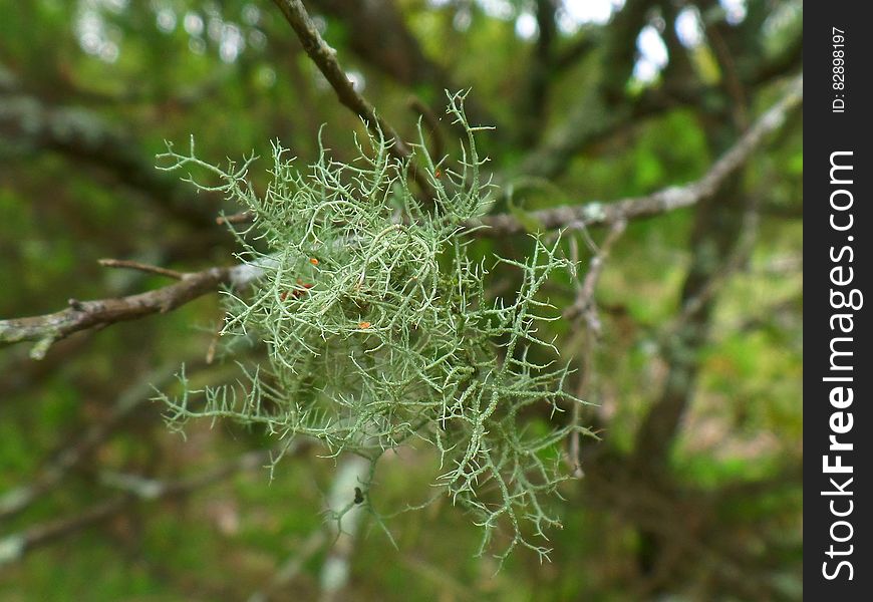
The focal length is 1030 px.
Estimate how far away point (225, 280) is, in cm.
17.9
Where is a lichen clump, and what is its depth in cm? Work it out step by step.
Position in the image: (395, 327)
Endpoints: (171, 151), (552, 520)
Span in pixels = √((552 − 171)² + (520 − 151)²) = 530 px
Physical span ≈ 8.5 cm
Distance from the camera = focal length × physical span ÷ span in pixels = 1030 × 8.5 ÷ 530 = 16.5 cm
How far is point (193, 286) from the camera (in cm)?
17.3
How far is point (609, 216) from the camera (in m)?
0.204
